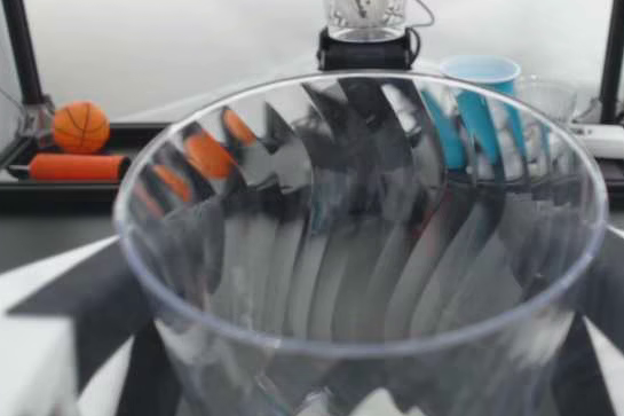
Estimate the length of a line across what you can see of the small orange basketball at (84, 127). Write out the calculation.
Real size: about 6.4 cm
Endpoints: (53, 127), (109, 127)
Size in pixels = 109 - 53 = 56 px
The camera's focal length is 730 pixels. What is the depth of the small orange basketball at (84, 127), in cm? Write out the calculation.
Depth = focal length * real size / size in pixels = 730 * 6.4 / 56 = 83.4 cm
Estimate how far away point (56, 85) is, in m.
0.959
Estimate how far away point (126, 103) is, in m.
1.014
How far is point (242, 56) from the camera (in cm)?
105.4
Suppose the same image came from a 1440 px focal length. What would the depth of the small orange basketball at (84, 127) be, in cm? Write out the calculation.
Depth = focal length * real size / size in pixels = 1440 * 6.4 / 56 = 164.6 cm
